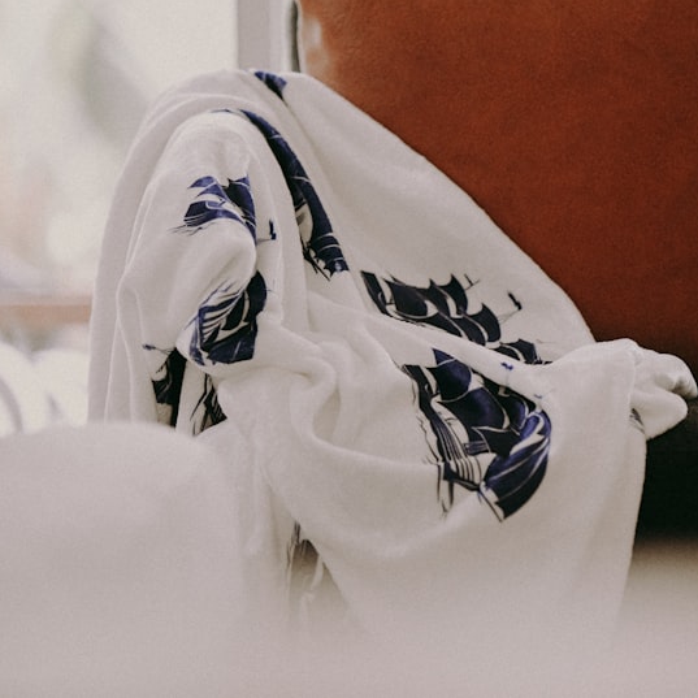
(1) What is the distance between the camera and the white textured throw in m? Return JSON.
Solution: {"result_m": 1.44}
